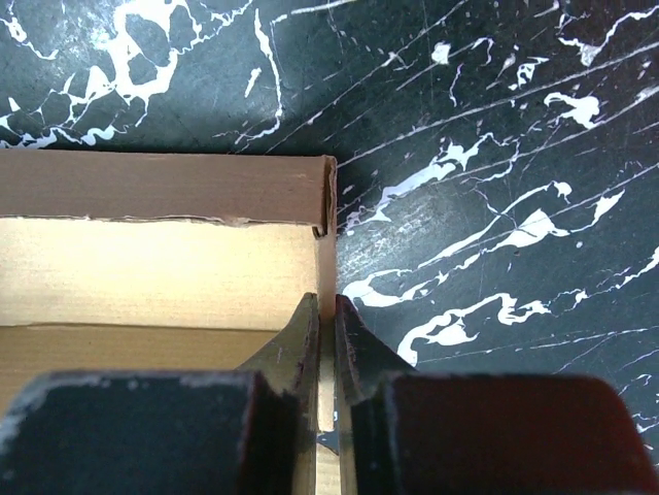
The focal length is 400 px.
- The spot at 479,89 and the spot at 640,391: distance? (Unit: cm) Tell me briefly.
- Looks like 18.9 cm.
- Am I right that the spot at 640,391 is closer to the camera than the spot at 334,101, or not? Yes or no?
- no
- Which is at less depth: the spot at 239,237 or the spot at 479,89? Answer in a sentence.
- The spot at 479,89 is closest.
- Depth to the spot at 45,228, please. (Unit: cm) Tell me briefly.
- 16.8 cm or so.
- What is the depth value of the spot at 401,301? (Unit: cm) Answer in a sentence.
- That's 18.6 cm.
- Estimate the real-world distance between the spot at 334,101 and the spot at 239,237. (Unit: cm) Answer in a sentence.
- The distance is about 6.8 cm.
